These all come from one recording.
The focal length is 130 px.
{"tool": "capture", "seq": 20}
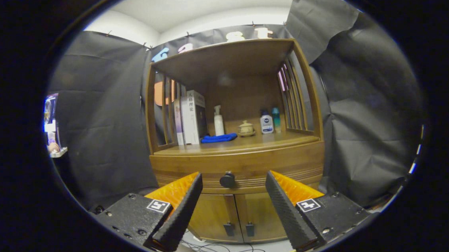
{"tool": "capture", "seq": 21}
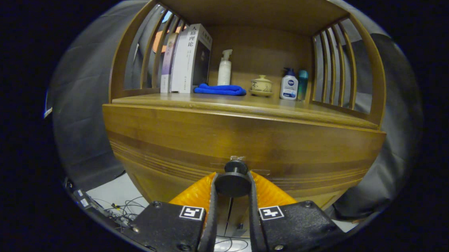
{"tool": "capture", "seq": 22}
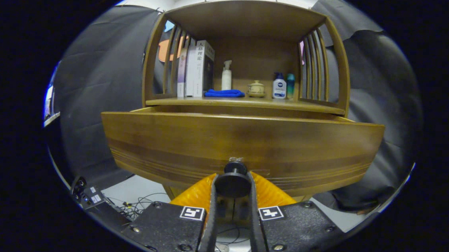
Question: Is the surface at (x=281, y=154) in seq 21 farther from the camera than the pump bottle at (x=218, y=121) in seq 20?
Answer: no

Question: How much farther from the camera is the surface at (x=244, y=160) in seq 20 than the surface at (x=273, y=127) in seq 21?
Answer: 18.6 centimetres

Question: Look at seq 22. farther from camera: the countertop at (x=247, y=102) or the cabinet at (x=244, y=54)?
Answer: the cabinet

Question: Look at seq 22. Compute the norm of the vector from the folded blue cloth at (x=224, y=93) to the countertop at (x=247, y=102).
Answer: ~22.9 centimetres

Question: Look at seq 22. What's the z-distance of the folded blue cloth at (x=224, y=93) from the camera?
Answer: ~45.9 centimetres

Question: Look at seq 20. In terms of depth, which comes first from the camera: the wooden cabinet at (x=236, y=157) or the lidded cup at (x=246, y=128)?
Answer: the wooden cabinet

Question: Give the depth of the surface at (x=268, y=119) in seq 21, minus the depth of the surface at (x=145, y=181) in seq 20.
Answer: -84.5 centimetres

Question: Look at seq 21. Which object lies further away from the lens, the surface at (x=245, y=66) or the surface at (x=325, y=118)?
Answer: the surface at (x=245, y=66)

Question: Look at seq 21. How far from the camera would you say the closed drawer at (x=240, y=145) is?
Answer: ~14.4 centimetres

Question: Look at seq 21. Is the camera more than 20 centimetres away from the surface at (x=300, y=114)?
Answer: no

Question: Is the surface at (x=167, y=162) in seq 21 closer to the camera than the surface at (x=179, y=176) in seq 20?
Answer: yes

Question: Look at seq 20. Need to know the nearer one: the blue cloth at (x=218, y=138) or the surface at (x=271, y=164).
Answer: the surface at (x=271, y=164)

